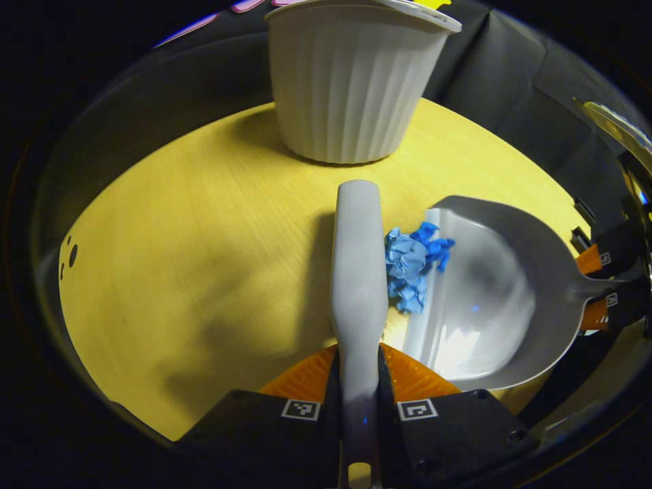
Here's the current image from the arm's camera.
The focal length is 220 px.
**Is pixel (403,178) further away from the camera than pixel (363,231)? Answer in JSON.**
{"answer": true}

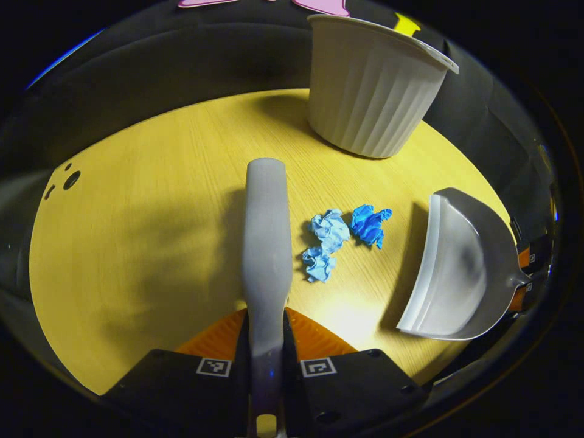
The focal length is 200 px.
**Is pixel (161,184) further away from the camera than pixel (185,294)? Answer in JSON.**
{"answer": true}

